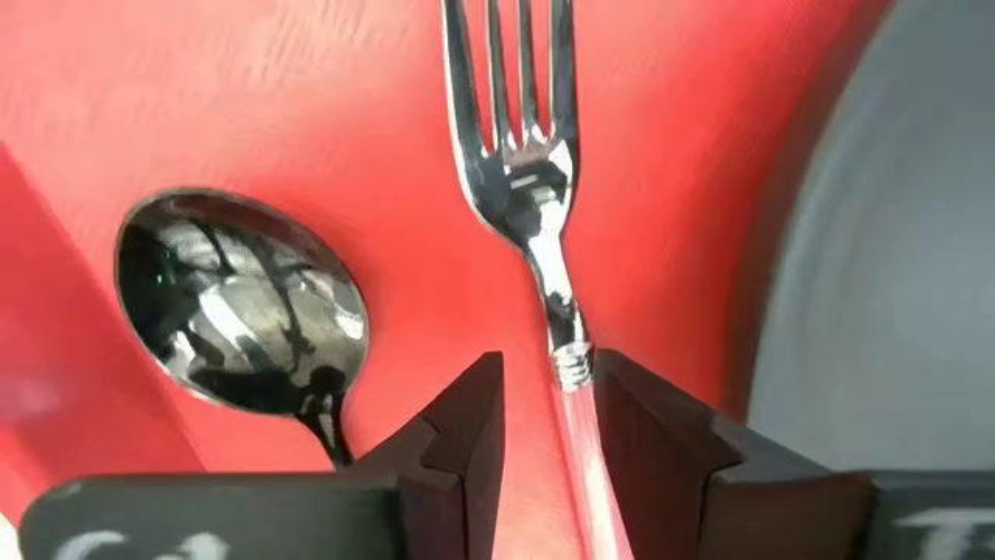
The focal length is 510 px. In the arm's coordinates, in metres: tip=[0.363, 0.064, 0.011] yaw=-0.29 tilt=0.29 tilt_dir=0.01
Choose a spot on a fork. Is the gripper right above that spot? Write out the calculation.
Fork: at (529, 203)
Going straight down, the gripper lands at: (528, 349)
Error right in the image ≈ -0.001 m
Error up in the image ≈ 0.035 m
Image right, in the arm's axes = (cos(yaw), sin(yaw)) = (cos(-0.29), sin(-0.29)) = (0.958, -0.286)
Image up, in the arm's axes = (-sin(yaw), cos(yaw)) = (0.286, 0.958)
Move = error right * image right + error up * image up = -0.001 * (0.958, -0.286) + 0.035 * (0.286, 0.958) = (0.009, 0.034) m
Target = tip + move = (0.363, 0.064) + (0.009, 0.034) = (0.372, 0.098) m
Length of the move = sqrt(0.009^2 + 0.034^2) = 0.035 m
Lined up (within 0.02 m)? 0.035 >= 0.02, so no
